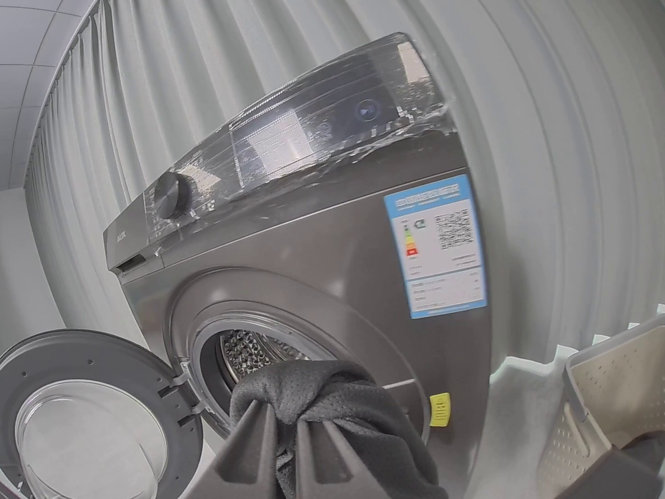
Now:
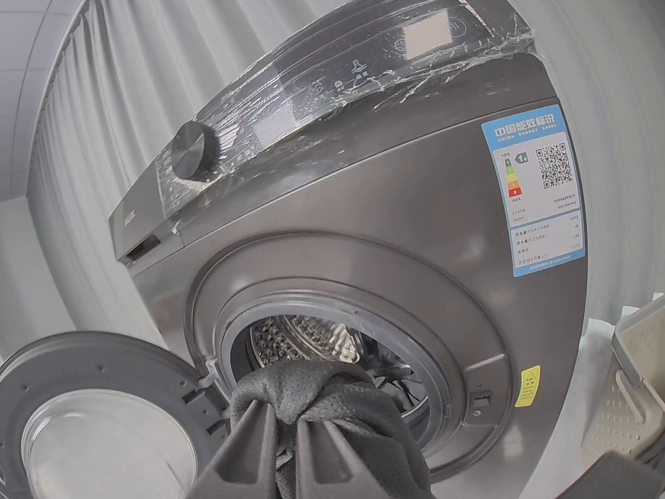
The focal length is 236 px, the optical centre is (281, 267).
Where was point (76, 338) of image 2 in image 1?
[68, 335]
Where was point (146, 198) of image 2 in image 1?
[135, 223]
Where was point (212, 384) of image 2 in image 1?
[185, 382]
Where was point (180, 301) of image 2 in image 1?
[161, 310]
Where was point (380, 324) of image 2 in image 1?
[310, 344]
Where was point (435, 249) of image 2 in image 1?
[347, 291]
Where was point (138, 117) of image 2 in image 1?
[137, 126]
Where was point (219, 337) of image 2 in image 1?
[191, 343]
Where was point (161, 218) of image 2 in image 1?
[147, 242]
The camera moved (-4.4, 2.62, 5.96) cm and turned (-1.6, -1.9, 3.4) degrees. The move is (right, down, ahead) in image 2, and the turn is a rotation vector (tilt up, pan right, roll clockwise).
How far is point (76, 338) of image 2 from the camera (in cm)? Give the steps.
In image 1: (68, 335)
Lens distortion: too large to triangulate
Estimated depth ≈ 27.2 cm
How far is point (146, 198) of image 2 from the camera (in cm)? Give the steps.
In image 1: (135, 223)
Lens distortion: too large to triangulate
Estimated depth ≈ 28.9 cm
